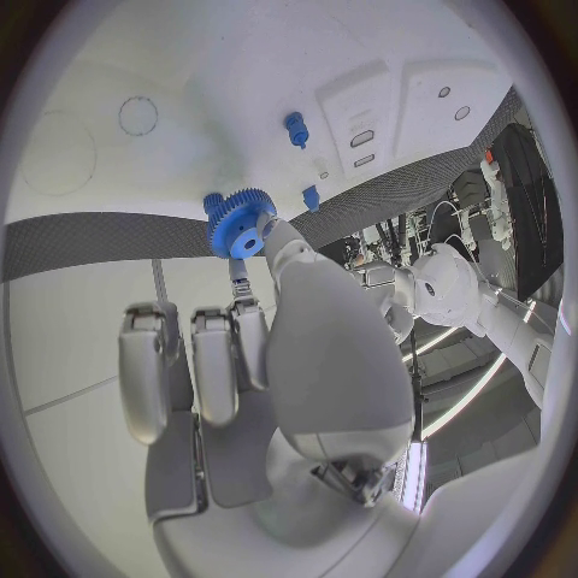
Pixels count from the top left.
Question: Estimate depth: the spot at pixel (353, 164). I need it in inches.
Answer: 6.2 inches

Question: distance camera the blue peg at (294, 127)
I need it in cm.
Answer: 9.2 centimeters

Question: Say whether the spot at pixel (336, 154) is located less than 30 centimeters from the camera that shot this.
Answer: yep

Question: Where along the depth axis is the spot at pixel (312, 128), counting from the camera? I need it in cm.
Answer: 10.4 centimeters

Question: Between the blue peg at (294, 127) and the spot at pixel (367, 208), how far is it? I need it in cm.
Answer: 32.2 centimeters

